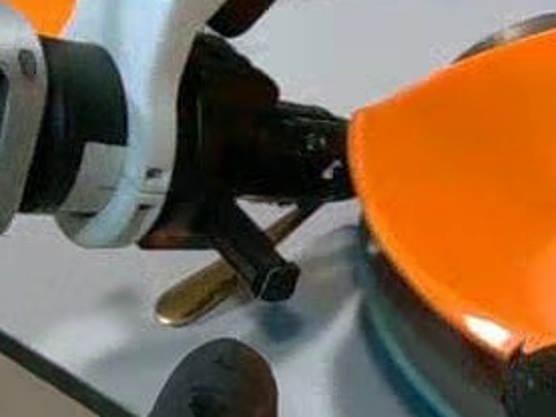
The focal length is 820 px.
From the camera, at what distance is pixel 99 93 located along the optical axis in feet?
0.692

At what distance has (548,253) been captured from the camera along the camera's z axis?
10.72 inches

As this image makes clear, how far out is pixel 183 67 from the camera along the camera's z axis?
0.211 metres

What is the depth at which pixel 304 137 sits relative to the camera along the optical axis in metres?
0.265

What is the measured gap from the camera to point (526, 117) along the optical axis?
28.1 cm

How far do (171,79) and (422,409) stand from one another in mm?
121

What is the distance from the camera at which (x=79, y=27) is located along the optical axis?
0.227 meters

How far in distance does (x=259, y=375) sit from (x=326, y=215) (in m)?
0.225

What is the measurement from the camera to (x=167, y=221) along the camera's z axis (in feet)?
0.788

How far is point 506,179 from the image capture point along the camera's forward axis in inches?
10.87

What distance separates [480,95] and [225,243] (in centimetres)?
10.1

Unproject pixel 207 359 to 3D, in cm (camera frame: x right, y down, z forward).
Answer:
(-0.8, 1.8, 9.6)

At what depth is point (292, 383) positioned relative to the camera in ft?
0.841

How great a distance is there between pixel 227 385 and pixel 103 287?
0.226m

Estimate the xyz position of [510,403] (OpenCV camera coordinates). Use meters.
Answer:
(0.028, 0.024, 0.095)

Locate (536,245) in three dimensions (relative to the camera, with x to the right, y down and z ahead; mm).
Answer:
(89, 13, 273)
